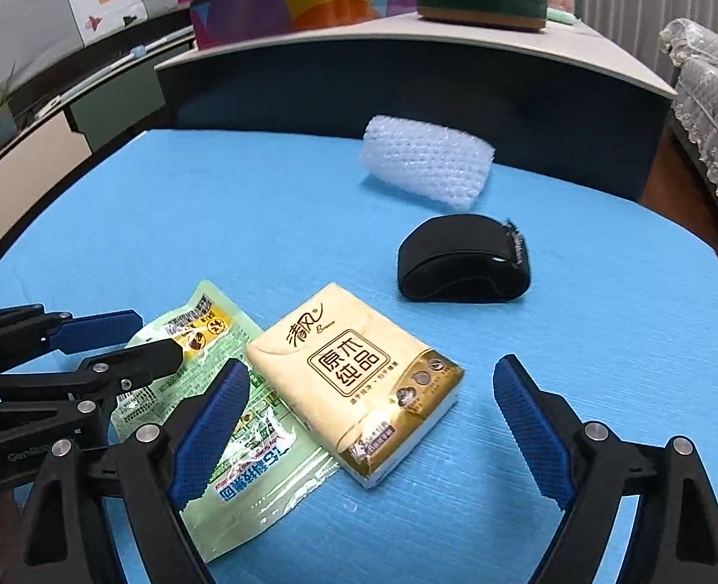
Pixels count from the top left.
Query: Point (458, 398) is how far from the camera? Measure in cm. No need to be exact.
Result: Maybe 14 cm.
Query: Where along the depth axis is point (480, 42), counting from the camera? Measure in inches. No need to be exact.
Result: Approximately 7 in.
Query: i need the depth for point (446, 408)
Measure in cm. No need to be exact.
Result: 13 cm or so.
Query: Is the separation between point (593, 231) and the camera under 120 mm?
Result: no
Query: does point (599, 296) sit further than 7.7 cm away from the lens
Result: yes
